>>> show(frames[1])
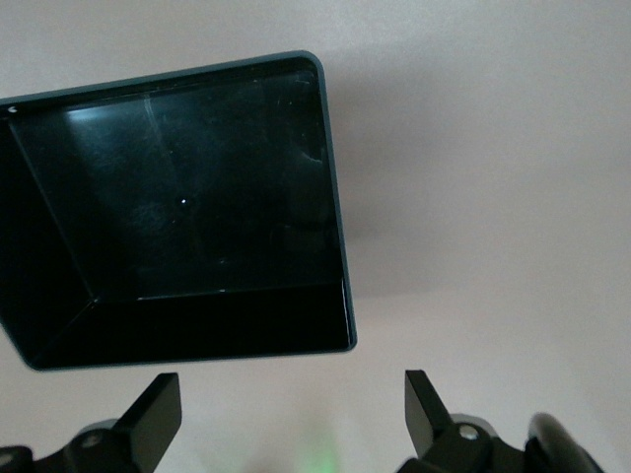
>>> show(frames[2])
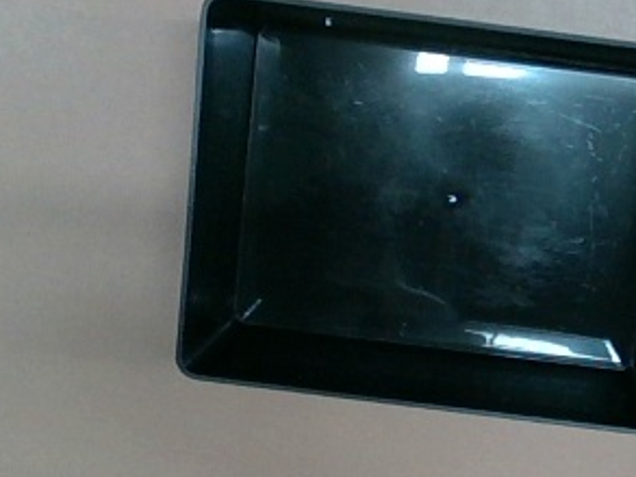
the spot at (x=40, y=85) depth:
65.0 centimetres
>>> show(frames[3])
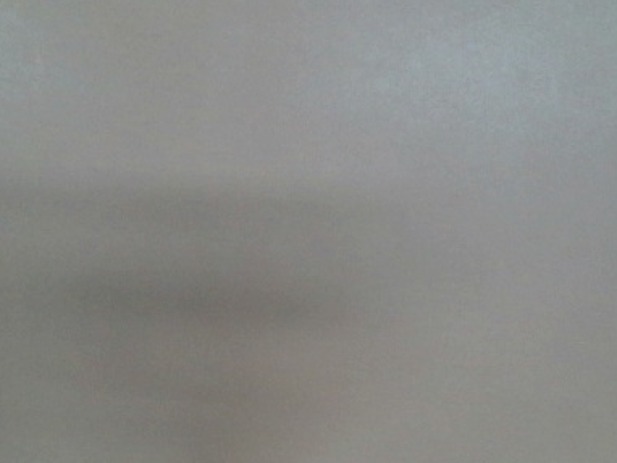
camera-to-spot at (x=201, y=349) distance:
65.8 centimetres
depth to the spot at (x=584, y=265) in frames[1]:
39.1 centimetres
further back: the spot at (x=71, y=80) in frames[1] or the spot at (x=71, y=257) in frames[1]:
the spot at (x=71, y=257) in frames[1]
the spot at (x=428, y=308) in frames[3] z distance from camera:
62.5 centimetres
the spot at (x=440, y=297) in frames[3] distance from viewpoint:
62.2 centimetres
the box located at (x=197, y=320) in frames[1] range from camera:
39.8 centimetres
